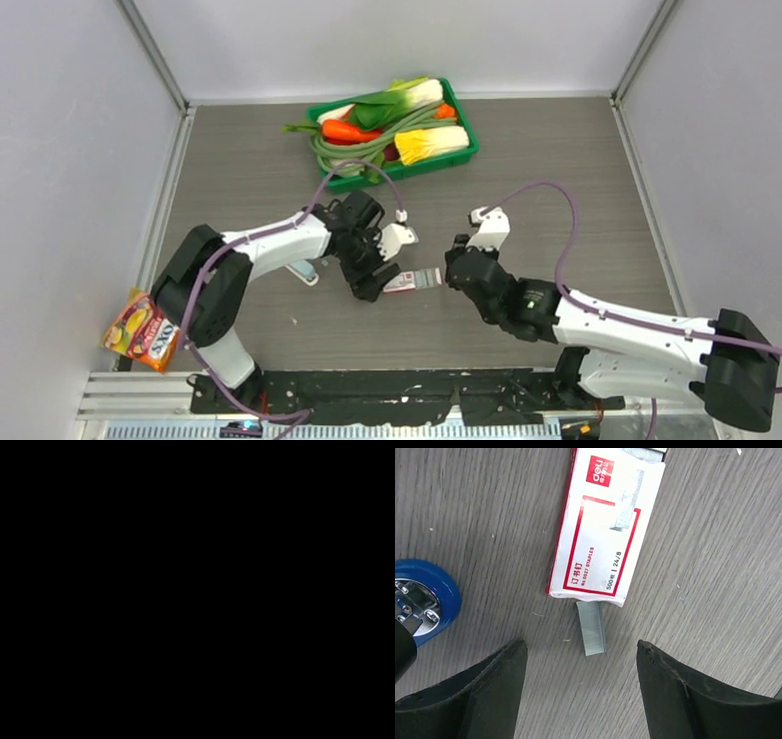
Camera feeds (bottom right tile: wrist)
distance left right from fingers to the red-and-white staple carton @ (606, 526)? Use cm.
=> Estimate: 1.2 centimetres right.
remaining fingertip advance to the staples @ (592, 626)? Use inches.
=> 0.5 inches along the approach axis.
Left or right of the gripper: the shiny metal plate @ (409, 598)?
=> I'd say left.
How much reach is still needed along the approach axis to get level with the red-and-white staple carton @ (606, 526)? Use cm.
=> 2.5 centimetres ahead.
